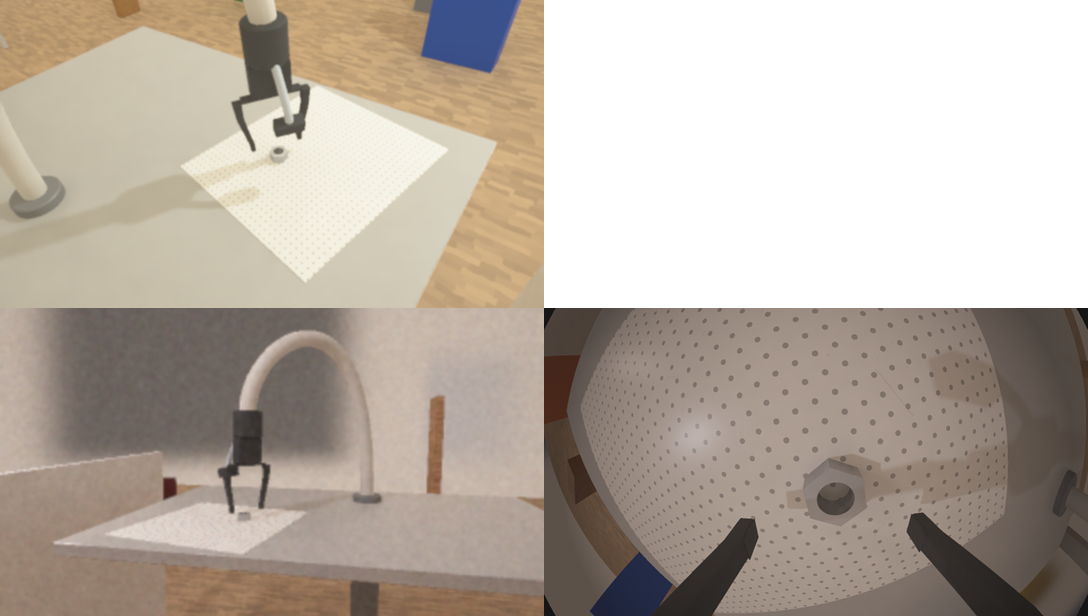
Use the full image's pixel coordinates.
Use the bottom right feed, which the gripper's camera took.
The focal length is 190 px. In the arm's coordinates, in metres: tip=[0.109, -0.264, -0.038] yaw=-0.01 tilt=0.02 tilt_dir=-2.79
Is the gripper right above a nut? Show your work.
Nut: at (838, 507)
Spot straight below the gripper: (834, 519)
Gap right in the image ~ 0.003 m
Gap up in the image ~ 0.003 m
Image right, in the arm's axes = (cos(yaw), sin(yaw)) = (cos(-0.01), sin(-0.01)) = (1.000, -0.010)
Image up, in the arm's axes = (-sin(yaw), cos(yaw)) = (0.010, 1.000)
Move = gap right * image right + gap up * image up = 0.003 * (1.000, -0.010) + 0.003 * (0.010, 1.000) = (0.003, 0.003) m
Target = tip + move = (0.109, -0.264) + (0.003, 0.003) = (0.112, -0.261) m
Length of the move = sqrt(0.003**2 + 0.003**2) = 0.004 m
Lined up (within 0.02 m)? 0.004 < 0.02, so yes
